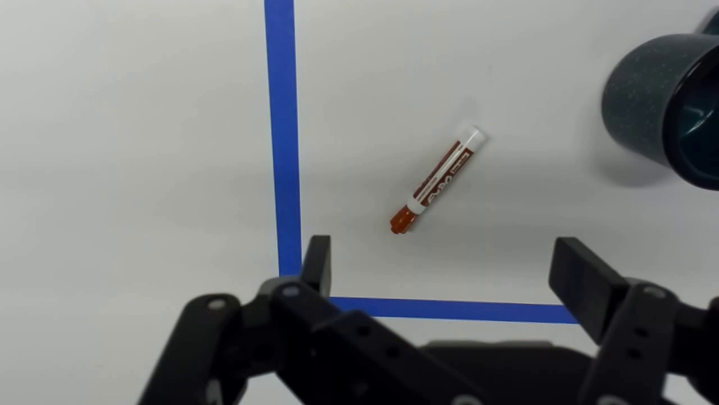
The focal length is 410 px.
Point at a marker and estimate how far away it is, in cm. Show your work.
Position in the image: (444, 172)
Opposite edges: (391, 231), (480, 130)
Size in pixels = √((480 - 391)² + (231 - 130)²) = 135 px
Physical size ≈ 12.0 cm
Distance = focal length × physical size / size in pixels = 410 × 12.0 / 135 = 36.4 cm
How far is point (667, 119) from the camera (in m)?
0.26
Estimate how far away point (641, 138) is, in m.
0.29
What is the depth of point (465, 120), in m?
0.36
